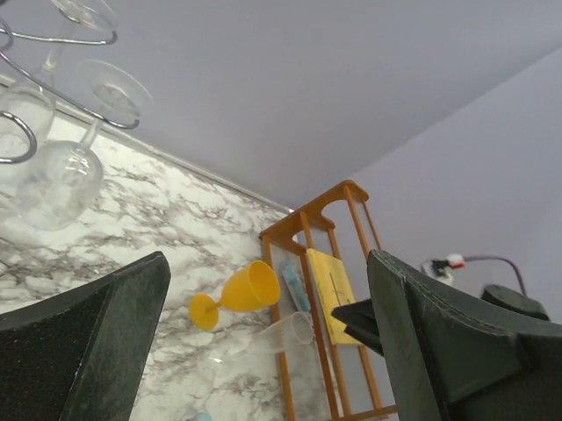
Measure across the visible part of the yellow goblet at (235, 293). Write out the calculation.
True size ≈ 18.2 cm
Edge pixels: (190, 312), (276, 277)
Size in the image = √((276 − 190)² + (312 − 277)²) = 93 px
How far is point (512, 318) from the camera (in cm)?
7.5
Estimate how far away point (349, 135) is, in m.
0.948
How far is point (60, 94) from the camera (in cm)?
63.8
